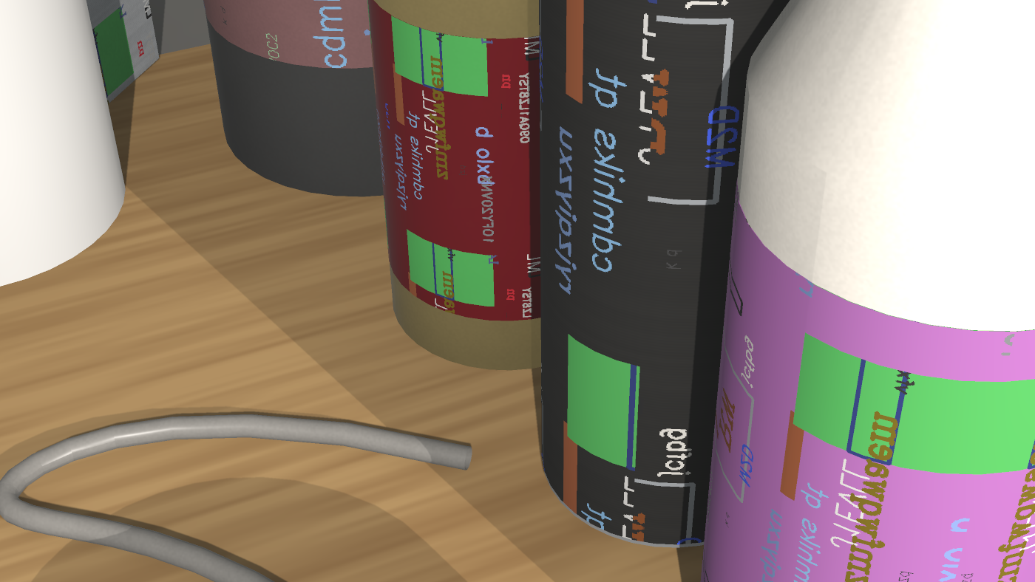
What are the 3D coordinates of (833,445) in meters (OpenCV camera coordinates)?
(0.045, 0.022, 0.215)

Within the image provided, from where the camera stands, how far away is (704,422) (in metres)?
0.283

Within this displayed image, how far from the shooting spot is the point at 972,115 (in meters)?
0.182

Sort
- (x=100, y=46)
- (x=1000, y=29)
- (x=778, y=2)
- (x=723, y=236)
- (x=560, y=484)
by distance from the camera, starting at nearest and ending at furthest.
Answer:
(x=1000, y=29)
(x=778, y=2)
(x=723, y=236)
(x=560, y=484)
(x=100, y=46)

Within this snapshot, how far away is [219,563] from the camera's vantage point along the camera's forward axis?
300 millimetres

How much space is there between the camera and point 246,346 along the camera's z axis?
14.26 inches

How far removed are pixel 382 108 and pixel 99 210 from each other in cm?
10.6

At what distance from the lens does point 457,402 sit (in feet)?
1.133

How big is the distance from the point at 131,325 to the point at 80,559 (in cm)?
7.7

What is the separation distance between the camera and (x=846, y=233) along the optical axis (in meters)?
0.194

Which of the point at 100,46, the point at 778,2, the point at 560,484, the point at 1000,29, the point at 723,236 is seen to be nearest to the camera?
the point at 1000,29

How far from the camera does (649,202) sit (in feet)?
0.832

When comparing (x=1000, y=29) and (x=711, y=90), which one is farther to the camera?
(x=711, y=90)

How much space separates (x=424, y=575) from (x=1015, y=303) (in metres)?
0.150

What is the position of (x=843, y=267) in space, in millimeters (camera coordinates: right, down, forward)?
(43, -3, 198)

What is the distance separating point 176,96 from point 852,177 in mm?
308

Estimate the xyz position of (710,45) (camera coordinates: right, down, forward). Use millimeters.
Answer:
(30, -38, 234)

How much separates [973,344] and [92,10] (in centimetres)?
31.3

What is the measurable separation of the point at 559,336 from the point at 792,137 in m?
0.100

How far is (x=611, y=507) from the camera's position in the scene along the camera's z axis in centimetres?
30.1

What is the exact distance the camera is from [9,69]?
0.354m
